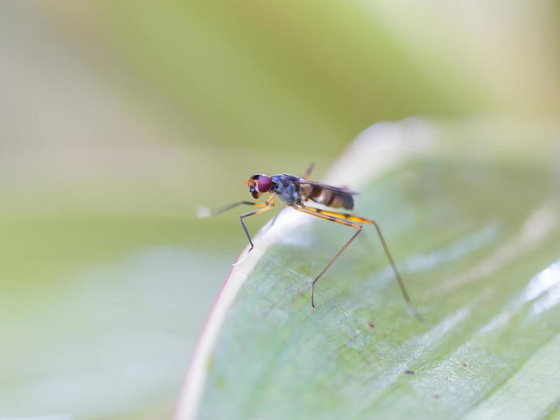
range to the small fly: 6 centimetres
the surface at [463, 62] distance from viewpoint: 7 centimetres
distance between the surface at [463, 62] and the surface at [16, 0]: 4 centimetres
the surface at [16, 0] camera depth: 8 centimetres
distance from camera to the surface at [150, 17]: 8 centimetres
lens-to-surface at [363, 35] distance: 7 centimetres
